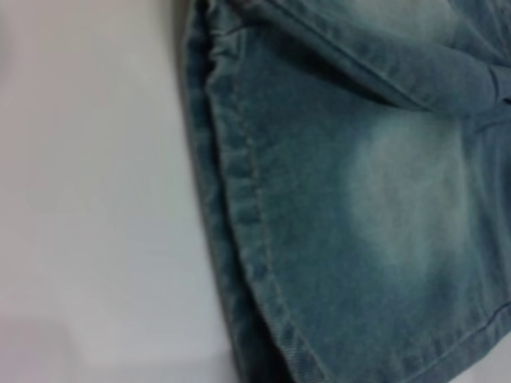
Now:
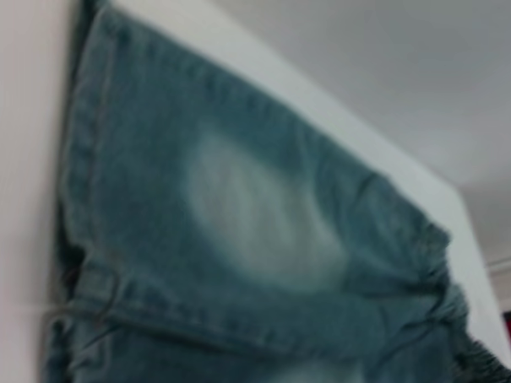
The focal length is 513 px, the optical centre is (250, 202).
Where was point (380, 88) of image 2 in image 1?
out of view
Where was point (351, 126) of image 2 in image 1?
out of view
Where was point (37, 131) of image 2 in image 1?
out of view
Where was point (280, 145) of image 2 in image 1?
out of view
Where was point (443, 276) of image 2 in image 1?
out of view
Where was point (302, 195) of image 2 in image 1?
out of view
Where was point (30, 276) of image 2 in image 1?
out of view
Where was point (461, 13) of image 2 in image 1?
out of view
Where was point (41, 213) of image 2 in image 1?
out of view
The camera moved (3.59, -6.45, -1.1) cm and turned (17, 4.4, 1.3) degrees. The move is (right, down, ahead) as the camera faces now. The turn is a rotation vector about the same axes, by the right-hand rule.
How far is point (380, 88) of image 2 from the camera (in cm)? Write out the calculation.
Same point in image 1: out of view, so can't triangulate
Estimated depth ≈ 55.2 cm
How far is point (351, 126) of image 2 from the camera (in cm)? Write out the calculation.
Same point in image 1: out of view, so can't triangulate
Estimated depth ≈ 57.1 cm
